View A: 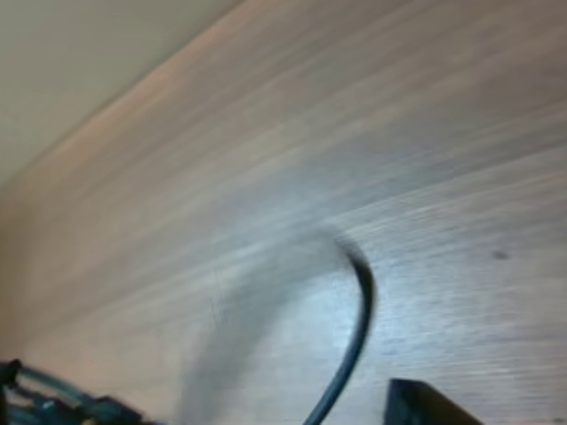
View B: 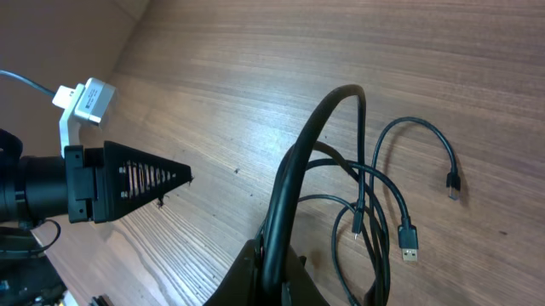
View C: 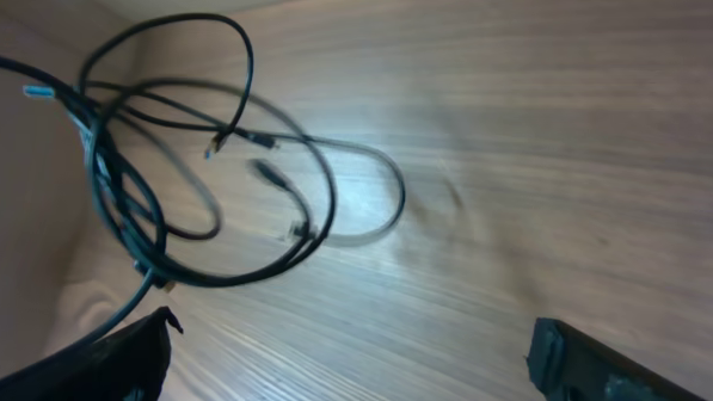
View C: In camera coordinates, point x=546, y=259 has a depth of 36 centimetres.
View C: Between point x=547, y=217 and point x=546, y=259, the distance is 4 centimetres.
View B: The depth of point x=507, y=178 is 31 centimetres.
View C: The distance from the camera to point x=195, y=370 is 57 centimetres.
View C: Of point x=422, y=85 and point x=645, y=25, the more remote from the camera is point x=422, y=85.
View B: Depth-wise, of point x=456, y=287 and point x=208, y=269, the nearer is point x=456, y=287.
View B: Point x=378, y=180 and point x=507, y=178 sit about 14 centimetres from each other.
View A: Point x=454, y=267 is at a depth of 38 centimetres.
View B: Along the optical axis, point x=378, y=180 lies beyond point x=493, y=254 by 8 centimetres.
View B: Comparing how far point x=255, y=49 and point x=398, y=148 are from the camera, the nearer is point x=398, y=148.
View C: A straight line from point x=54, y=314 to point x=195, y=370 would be 47 centimetres long.
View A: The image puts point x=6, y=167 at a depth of 87 centimetres.
